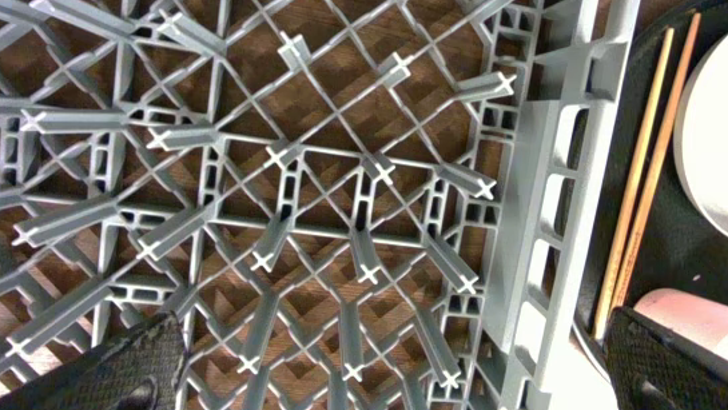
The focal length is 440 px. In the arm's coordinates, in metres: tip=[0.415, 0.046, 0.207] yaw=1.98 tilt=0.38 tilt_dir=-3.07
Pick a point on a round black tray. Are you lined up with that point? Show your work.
Round black tray: at (692, 261)
Spot straight below the gripper: (356, 200)
Error right in the picture ≈ 0.274 m
Error up in the picture ≈ -0.054 m
Picture right, in the arm's axes = (cos(yaw), sin(yaw)) = (cos(1.98), sin(1.98)) = (-0.398, 0.917)
Picture up, in the arm's axes = (-sin(yaw), cos(yaw)) = (-0.917, -0.398)
Move = error right · picture right + error up · picture up = 0.274 · (-0.398, 0.917) + (-0.054) · (-0.917, -0.398) = (-0.060, 0.273) m
Goal = tip + move = (0.415, 0.046) + (-0.060, 0.273) = (0.355, 0.319) m
Distance to move = √((-0.060)² + 0.273²) = 0.280 m
Lined up (within 0.02 m)? 0.280 ≥ 0.02, so no
